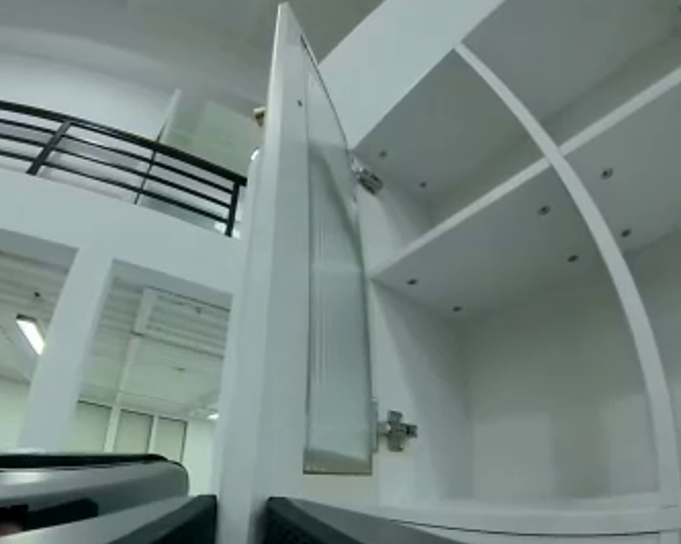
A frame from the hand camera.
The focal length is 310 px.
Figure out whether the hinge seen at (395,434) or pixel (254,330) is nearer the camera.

pixel (254,330)

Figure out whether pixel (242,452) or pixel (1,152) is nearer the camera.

pixel (242,452)

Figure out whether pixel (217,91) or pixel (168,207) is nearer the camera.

pixel (168,207)

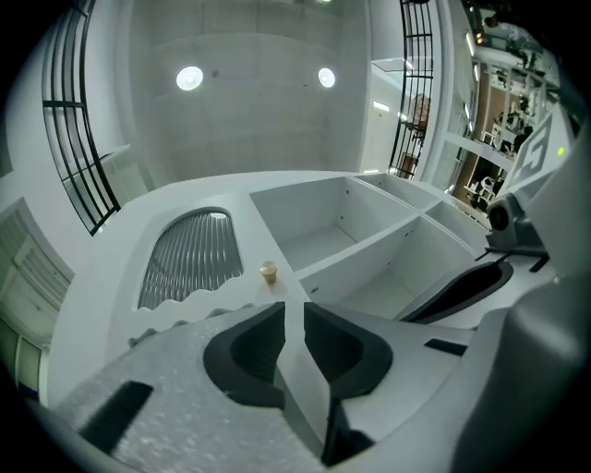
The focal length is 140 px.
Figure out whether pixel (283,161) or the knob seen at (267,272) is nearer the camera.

the knob seen at (267,272)

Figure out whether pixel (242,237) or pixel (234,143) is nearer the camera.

pixel (242,237)

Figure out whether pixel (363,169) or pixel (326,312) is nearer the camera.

pixel (326,312)

